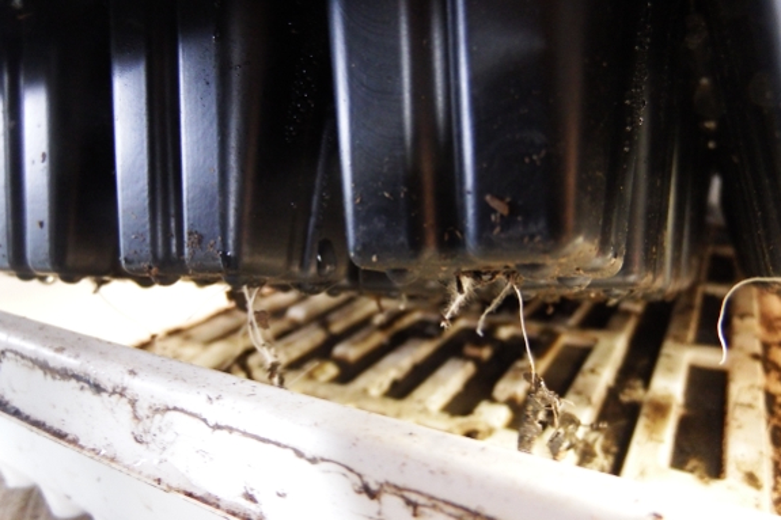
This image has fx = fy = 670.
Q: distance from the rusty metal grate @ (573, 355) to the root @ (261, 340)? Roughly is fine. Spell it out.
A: Eleven centimetres.
